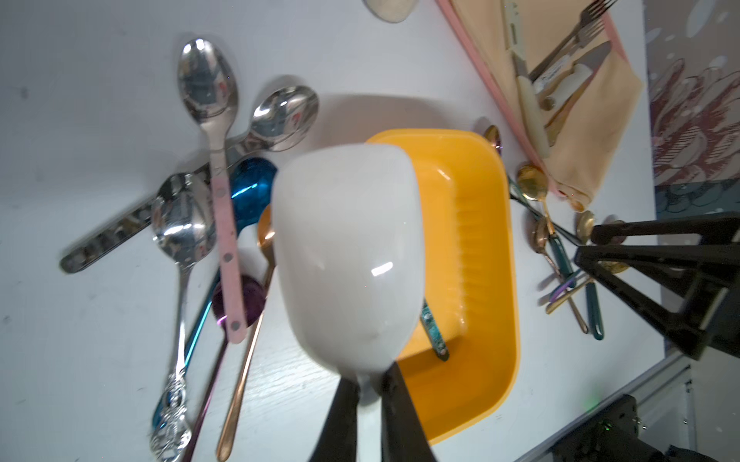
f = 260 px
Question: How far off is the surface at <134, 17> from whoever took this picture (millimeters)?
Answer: 194 millimetres

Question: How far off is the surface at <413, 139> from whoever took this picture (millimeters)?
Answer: 215 millimetres

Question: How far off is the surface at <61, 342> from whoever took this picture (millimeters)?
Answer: 179 millimetres

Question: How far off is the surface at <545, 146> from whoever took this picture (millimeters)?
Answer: 337 millimetres

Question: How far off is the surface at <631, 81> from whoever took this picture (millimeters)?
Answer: 405 millimetres

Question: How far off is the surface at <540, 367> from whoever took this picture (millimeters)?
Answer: 363 millimetres

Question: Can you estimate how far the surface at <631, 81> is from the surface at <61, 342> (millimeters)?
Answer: 725 millimetres

